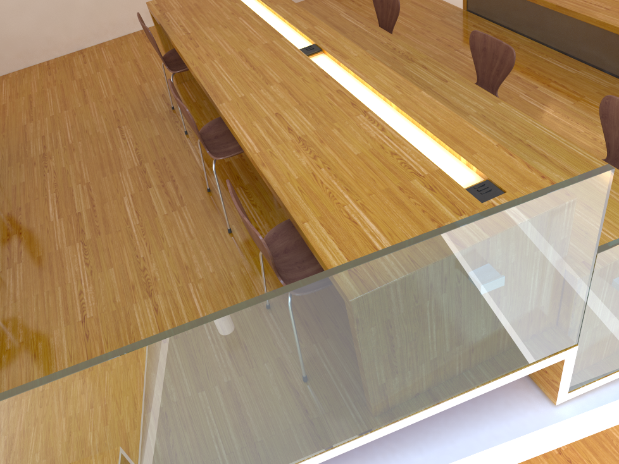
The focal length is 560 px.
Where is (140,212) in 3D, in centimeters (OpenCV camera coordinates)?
(-92, -11, 307)

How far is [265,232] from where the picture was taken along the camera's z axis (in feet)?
9.03

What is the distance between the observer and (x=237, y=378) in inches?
58.7

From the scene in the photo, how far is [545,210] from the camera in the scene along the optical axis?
1.49 meters

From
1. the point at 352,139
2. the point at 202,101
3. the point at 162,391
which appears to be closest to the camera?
the point at 162,391

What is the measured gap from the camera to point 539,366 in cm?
197

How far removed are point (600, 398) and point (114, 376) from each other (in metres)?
1.89

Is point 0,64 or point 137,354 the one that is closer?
point 137,354

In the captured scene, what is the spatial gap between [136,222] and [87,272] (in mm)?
380

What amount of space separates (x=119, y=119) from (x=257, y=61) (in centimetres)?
159

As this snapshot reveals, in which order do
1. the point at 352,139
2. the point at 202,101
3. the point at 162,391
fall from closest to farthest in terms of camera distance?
the point at 162,391 < the point at 352,139 < the point at 202,101

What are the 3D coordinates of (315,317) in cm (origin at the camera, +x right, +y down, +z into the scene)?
(2, 22, 144)

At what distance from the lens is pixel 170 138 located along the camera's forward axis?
3628mm

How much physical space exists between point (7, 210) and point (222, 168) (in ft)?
4.30

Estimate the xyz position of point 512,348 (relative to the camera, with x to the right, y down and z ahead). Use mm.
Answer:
(674, 387, 1852)

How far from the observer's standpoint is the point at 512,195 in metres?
1.72

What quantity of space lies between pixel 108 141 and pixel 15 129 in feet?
3.09

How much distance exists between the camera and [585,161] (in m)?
2.26

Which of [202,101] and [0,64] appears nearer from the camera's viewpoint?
[202,101]

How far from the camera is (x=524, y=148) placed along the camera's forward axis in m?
2.40

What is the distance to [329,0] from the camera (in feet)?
13.6

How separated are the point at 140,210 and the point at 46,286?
0.62 m

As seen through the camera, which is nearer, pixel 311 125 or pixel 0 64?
pixel 311 125
